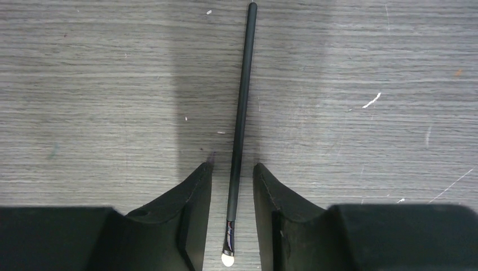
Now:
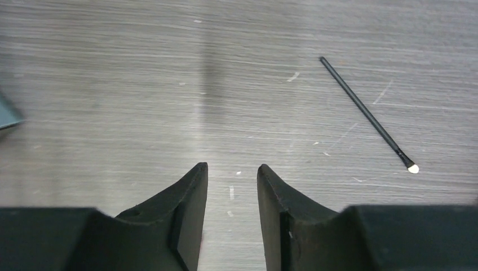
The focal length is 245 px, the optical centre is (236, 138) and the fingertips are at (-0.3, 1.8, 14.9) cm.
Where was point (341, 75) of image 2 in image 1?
[456, 94]
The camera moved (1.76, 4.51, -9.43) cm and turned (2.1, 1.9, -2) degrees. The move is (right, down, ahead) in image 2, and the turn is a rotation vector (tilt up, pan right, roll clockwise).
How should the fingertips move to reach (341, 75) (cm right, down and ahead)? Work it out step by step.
Same point in image 1: (456, 94)
Lens distortion: small
Corrected for the turn = (456, 94) rotated by (-2.1, -1.9, 2) degrees = (442, 112)
Shift in x = 442 - 341 = 101 px
Pixels from centre = 442 - 236 = 206 px
Depth = (focal length × move right - pixels from centre × move ahead) / shift = (245 × 1.76 - 206 × (-9.43)) / 101 = (431.2 - (-1942.58)) / 101 = 2373.78 / 101 = 23.5 cm
Right of the camera = (x - centre x) × depth / focal length = (341 - 236) × 23.5 / 245 = 10.1 cm
Down from the camera = (y - centre y) × depth / focal length = (75 - 138) × 23.5 / 245 = -6.0 cm
From the fingertips = (right, down, depth) - fingertips = (10.1, -6.0, 23.5) - (-0.3, 1.8, 14.9) = (10.4, -7.8, 8.6) cm
If I closed now, would that point be between the fingertips? no
